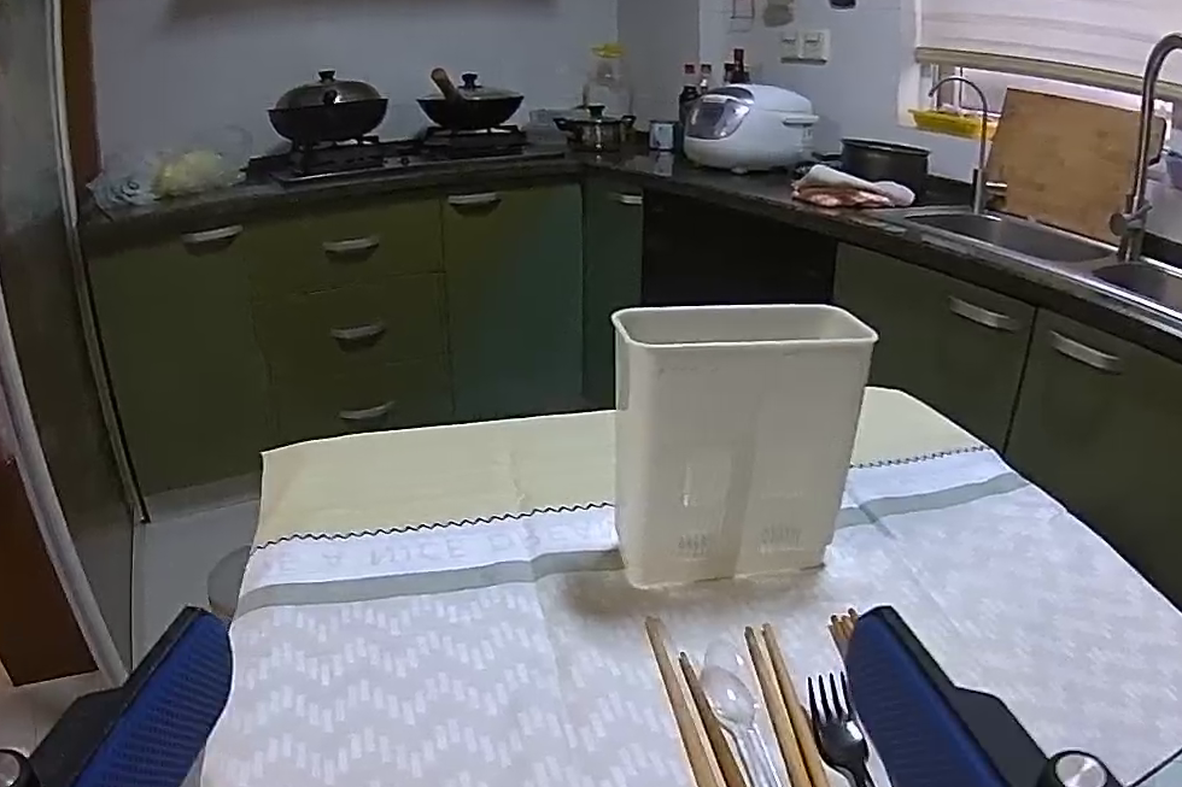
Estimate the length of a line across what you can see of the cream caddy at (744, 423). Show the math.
Physical size ≈ 17.0 cm
Edge pixels: (744, 305), (745, 580)
Size in pixels = sqrt((745 - 744)^2 + (580 - 305)^2) = 275 px
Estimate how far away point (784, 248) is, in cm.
132.0
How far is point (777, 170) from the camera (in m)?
1.658
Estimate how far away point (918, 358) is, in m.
1.090
